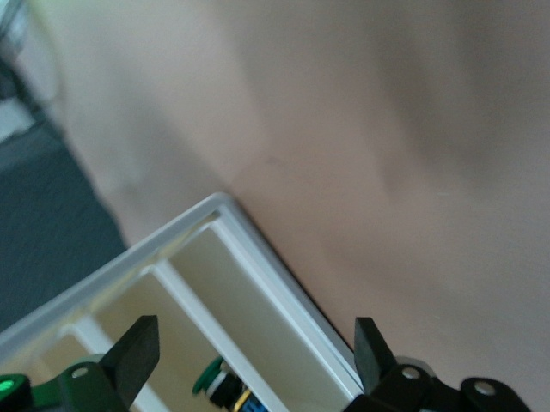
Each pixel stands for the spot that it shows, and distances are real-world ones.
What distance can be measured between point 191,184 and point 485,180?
0.279m

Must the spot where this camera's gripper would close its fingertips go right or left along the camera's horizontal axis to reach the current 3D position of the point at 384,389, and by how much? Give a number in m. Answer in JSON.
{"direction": "right", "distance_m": 0.041}

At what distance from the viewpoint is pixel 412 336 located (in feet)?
0.826

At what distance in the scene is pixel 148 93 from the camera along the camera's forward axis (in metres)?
0.322

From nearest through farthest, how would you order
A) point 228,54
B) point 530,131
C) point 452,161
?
1. point 530,131
2. point 452,161
3. point 228,54

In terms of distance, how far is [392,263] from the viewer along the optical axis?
22.8 centimetres

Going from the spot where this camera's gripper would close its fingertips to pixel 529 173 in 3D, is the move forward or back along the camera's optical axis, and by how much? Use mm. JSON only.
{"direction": "back", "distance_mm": 18}

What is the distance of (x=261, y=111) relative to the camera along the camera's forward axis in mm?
235

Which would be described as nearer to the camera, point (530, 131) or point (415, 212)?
point (530, 131)

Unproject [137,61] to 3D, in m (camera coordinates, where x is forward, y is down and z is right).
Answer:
(0.305, -0.137, -0.129)

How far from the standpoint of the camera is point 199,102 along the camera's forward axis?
0.276 metres

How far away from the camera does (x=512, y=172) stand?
0.492 ft

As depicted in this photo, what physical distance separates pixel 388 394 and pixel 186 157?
292mm

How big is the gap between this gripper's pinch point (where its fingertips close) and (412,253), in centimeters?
11.3

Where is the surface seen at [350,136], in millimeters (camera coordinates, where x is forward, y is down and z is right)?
(197, -44, 43)

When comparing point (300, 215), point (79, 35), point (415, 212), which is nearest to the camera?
point (415, 212)

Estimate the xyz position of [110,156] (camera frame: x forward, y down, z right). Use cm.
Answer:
(47.9, -7.7, -24.2)

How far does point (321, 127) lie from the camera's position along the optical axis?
0.681 ft

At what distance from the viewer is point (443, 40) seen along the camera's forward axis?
0.465 feet

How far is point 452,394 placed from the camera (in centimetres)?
10.2

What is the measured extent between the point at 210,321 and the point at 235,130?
15.7 centimetres

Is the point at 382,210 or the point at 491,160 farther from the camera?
the point at 382,210

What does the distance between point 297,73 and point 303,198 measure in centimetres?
9.2

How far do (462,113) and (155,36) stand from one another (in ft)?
0.785

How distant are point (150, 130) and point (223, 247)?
0.502ft

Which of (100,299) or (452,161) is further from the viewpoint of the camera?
(100,299)

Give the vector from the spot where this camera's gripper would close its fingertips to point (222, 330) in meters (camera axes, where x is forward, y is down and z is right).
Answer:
(0.115, 0.039, -0.036)
